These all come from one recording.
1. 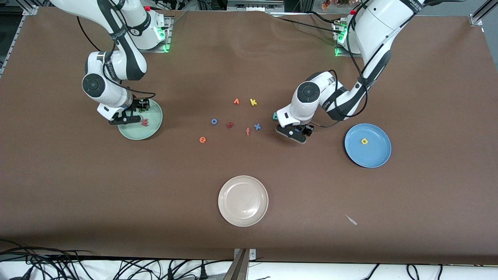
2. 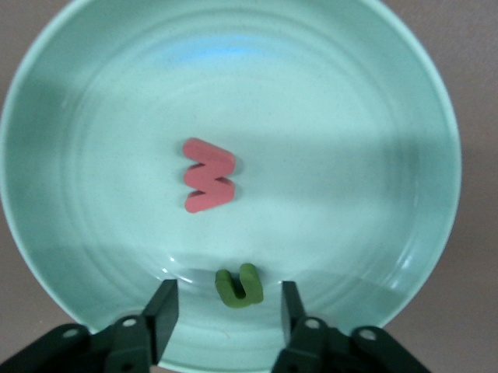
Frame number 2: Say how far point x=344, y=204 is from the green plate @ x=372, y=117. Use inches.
1.8 inches
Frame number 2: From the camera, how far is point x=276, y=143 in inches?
5.6 inches
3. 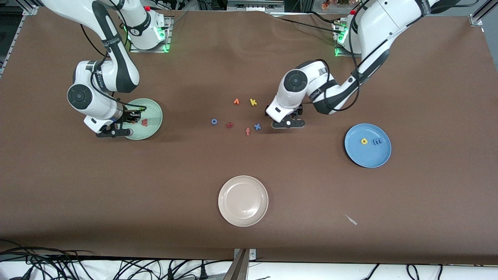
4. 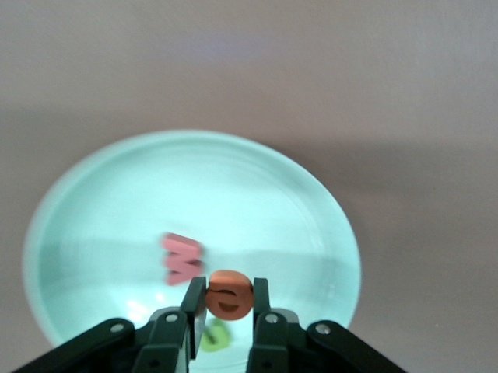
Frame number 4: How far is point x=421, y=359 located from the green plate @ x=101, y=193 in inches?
10.6 inches
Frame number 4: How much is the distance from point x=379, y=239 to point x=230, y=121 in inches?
5.0 inches
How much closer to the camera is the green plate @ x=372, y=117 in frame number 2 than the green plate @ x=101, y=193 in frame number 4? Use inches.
1.7 inches
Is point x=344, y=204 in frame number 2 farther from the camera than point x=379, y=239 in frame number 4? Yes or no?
no
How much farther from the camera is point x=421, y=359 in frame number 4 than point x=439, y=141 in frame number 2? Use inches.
4.5 inches
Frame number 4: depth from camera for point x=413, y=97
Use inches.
6.9 inches
